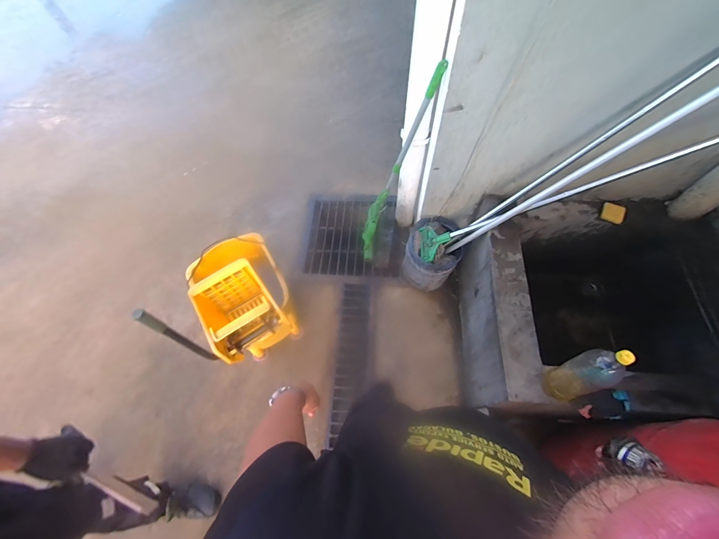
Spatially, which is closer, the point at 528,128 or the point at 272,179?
the point at 528,128

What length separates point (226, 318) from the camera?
4.010 feet

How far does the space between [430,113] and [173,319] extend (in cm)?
168.1

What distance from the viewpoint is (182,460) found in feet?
4.546

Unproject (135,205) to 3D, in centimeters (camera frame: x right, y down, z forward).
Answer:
(-147.5, -41.9, 205.0)

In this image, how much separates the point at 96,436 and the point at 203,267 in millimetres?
935

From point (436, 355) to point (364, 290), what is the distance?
500 millimetres

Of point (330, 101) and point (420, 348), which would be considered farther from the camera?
point (330, 101)

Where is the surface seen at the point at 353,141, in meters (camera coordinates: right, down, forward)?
(-0.046, -0.938, 2.274)

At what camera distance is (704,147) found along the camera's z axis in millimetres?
1026

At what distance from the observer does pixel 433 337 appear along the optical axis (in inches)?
61.01

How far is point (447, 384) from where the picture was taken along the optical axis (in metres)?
1.488

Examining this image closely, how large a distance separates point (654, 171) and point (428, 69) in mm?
920

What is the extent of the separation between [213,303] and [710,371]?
1815 mm

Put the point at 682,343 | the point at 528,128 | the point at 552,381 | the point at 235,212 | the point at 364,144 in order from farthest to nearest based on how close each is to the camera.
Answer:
1. the point at 364,144
2. the point at 235,212
3. the point at 682,343
4. the point at 528,128
5. the point at 552,381

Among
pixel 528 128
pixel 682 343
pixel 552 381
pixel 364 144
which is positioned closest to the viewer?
pixel 552 381

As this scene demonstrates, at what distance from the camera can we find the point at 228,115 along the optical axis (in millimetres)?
2387

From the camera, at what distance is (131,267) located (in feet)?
6.087

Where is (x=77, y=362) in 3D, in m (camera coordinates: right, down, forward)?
(-1.422, 0.470, 1.569)

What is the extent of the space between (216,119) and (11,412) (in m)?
2.090

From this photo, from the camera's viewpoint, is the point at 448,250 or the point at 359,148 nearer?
the point at 448,250

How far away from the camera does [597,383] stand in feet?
2.721

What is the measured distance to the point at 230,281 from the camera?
1123 mm
